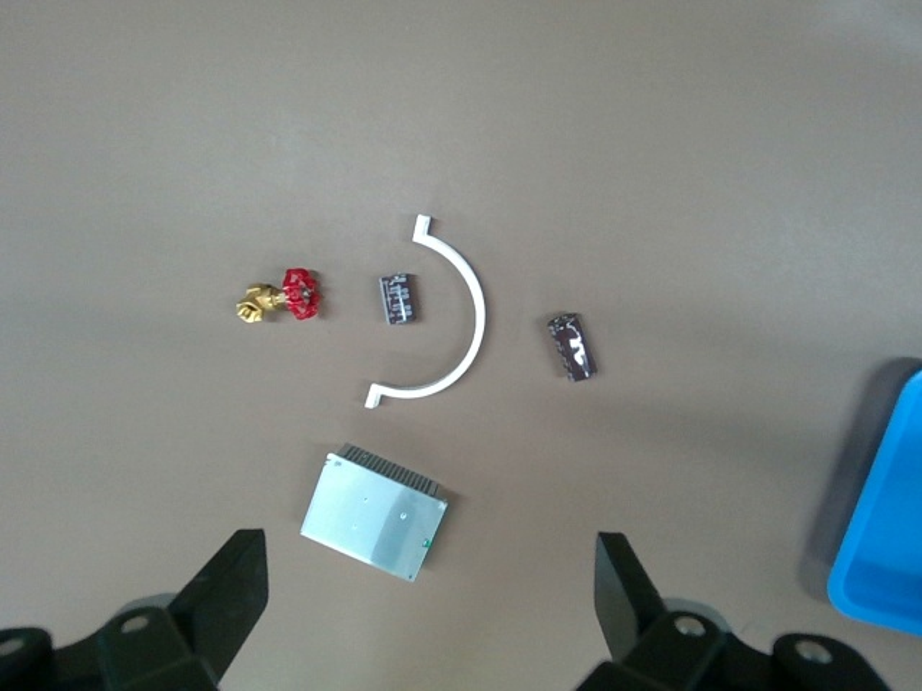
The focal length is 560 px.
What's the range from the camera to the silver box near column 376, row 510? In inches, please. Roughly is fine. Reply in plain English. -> The distance from the camera to the silver box near column 376, row 510 is 22 inches.
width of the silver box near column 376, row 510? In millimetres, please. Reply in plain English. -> From the image, the width of the silver box near column 376, row 510 is estimated at 131 millimetres.
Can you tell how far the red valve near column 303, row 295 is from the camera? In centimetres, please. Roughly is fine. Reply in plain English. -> In camera coordinates, the red valve near column 303, row 295 has a depth of 53 centimetres.
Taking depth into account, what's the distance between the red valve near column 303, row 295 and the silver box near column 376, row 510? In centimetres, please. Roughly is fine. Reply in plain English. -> Measured in 3D, the distance from the red valve near column 303, row 295 to the silver box near column 376, row 510 is 23 centimetres.
